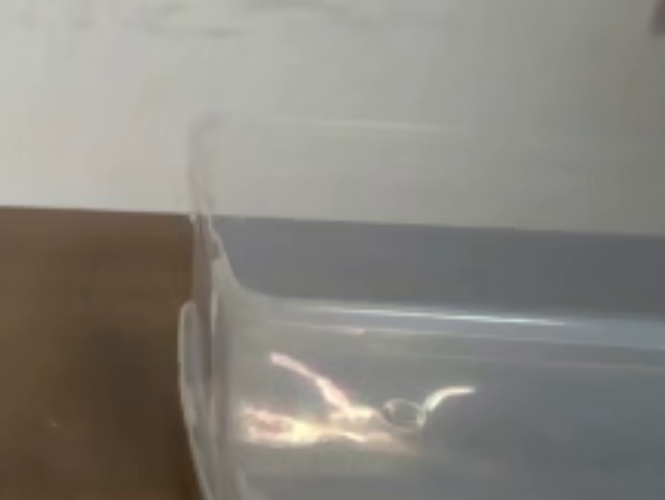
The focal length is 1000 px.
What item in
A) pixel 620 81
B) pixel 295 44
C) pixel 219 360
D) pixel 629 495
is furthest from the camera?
pixel 620 81

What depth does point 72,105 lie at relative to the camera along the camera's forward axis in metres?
0.579

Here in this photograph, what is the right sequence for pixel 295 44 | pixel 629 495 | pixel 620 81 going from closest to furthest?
pixel 629 495 < pixel 295 44 < pixel 620 81

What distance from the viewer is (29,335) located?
1.521 feet

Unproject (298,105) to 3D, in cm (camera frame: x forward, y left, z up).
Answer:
(61.3, 2.3, 8.5)

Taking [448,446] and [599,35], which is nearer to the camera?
[448,446]

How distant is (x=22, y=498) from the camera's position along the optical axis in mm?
357

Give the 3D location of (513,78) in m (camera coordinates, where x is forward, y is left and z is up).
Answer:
(0.636, -0.099, 0.099)

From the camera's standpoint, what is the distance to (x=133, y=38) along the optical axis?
0.572 meters

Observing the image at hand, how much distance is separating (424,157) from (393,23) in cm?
14.3

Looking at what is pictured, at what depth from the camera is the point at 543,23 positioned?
62.6cm

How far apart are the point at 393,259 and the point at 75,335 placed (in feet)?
0.527

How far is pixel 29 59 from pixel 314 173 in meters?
0.198

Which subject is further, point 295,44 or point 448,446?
point 295,44

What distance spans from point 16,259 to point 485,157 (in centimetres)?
24.8

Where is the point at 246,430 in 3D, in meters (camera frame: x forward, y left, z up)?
(0.328, 0.028, -0.059)

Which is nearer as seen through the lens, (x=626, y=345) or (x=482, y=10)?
(x=626, y=345)

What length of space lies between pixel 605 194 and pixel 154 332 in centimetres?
22.2

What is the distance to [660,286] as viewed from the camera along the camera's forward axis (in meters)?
0.553

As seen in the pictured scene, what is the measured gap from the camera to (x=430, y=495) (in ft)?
1.163

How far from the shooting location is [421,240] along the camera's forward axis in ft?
1.682

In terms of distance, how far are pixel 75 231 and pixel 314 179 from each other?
0.173 metres

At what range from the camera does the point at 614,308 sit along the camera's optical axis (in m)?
0.553
